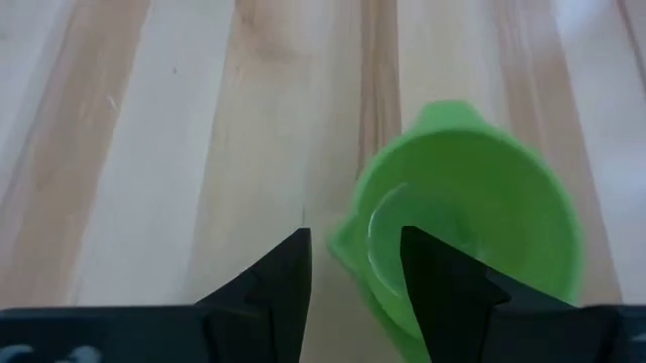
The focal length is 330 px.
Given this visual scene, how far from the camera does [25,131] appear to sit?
142mm

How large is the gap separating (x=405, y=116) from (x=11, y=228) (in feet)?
0.557

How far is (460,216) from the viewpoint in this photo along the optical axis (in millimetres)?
131

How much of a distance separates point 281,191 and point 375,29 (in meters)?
0.098

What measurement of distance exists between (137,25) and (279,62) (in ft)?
0.245

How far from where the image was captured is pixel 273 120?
14.8cm

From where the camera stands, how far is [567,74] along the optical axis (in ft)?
0.535

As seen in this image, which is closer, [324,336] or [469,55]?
[324,336]

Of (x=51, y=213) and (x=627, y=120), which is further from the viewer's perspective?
(x=627, y=120)

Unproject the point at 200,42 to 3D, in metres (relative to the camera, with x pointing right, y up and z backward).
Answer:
(-0.062, 0.070, -0.160)

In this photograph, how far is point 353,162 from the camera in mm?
142

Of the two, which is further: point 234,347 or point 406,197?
point 406,197

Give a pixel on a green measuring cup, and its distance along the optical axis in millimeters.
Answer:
[473,227], 129 millimeters

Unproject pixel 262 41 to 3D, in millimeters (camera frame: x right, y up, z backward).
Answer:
(-31, 71, -162)

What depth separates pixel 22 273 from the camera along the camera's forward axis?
0.403 ft

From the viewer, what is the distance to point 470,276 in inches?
2.74

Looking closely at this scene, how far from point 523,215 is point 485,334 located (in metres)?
0.075

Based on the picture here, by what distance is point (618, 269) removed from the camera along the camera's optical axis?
131 mm
